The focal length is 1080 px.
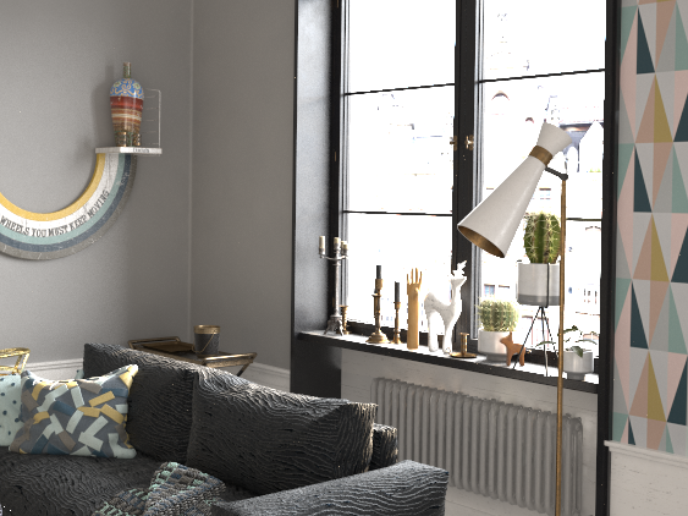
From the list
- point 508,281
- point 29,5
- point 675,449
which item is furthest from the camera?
point 508,281

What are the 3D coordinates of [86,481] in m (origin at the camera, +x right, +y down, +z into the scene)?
(-0.96, 0.83, 3.99)

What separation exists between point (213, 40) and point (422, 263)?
1648 inches

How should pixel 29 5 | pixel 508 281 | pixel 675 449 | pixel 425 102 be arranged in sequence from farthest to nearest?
pixel 425 102
pixel 508 281
pixel 29 5
pixel 675 449

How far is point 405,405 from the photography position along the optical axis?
516 centimetres

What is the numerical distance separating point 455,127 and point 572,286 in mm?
37831

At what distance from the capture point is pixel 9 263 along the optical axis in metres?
5.36

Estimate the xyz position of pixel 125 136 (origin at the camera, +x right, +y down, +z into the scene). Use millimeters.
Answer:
(-1142, -634, 5560)

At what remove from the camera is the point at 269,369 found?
218 inches

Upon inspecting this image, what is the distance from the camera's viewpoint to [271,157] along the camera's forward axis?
18.1 ft

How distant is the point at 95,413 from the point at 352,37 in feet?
7.84

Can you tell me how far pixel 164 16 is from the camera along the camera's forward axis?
232 inches

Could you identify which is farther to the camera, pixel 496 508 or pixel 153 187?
pixel 153 187

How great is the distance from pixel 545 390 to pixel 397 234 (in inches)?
1731

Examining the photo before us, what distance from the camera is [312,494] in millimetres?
3275

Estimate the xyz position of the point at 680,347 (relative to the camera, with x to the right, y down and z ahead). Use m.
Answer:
(1.16, 0.31, 3.87)

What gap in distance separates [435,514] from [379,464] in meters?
0.30

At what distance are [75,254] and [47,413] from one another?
141 cm

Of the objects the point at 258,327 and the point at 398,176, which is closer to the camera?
the point at 258,327

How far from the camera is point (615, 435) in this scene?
160 inches

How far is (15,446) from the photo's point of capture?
4.39m

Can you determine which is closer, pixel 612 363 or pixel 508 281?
pixel 612 363

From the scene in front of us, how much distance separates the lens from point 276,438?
146 inches
